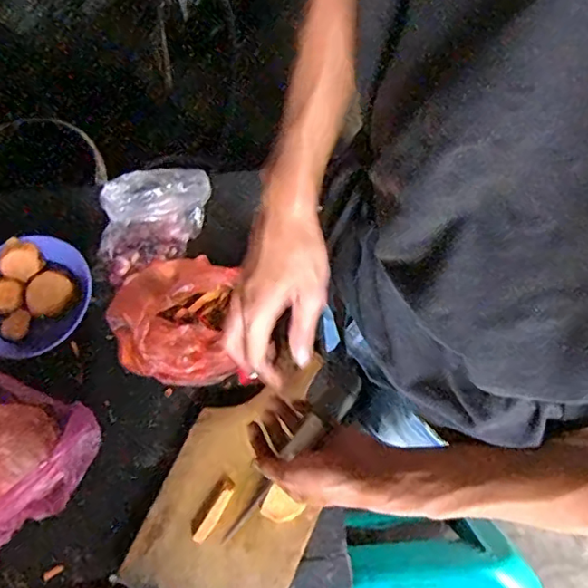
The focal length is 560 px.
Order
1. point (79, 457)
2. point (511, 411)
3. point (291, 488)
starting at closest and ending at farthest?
point (511, 411)
point (291, 488)
point (79, 457)

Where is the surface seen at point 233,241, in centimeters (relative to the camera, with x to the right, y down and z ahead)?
(-11.9, -10.6, 110.9)

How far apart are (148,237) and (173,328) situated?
13.4 centimetres

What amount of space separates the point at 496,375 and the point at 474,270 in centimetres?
6.5

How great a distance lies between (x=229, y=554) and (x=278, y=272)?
0.34 metres

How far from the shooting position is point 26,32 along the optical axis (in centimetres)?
109.4

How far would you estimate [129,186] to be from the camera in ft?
2.28

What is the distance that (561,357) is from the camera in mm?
292

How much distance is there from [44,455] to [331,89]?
1.520 feet

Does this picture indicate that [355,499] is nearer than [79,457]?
Yes

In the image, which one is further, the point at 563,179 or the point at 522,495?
the point at 522,495

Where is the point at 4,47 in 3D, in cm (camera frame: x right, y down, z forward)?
(-57.9, -49.3, 109.2)

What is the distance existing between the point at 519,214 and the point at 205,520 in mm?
485

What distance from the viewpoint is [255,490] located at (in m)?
0.63

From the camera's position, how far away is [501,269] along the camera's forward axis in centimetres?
29.9

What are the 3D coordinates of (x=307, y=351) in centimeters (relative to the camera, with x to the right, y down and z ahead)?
(1.2, 4.6, 47.6)

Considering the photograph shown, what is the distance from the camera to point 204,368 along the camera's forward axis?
61.7cm

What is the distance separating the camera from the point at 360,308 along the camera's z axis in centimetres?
48.0

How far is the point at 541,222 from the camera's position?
0.27 meters

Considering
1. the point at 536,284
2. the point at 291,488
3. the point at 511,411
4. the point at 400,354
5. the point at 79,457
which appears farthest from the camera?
the point at 79,457

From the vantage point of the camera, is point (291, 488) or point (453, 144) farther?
point (291, 488)

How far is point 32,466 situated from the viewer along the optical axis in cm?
59.0

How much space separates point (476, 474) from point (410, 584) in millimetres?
367
